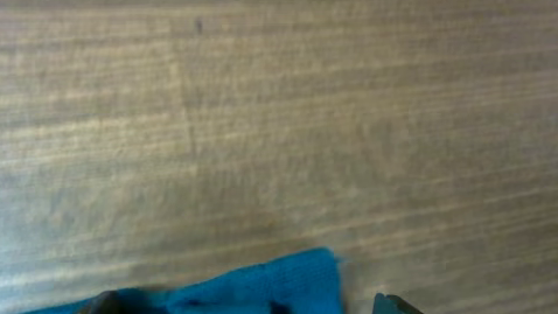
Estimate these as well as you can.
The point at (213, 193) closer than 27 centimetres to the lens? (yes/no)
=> Yes.
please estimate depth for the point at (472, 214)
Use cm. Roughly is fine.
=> 13
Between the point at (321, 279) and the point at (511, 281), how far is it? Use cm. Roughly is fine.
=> 6
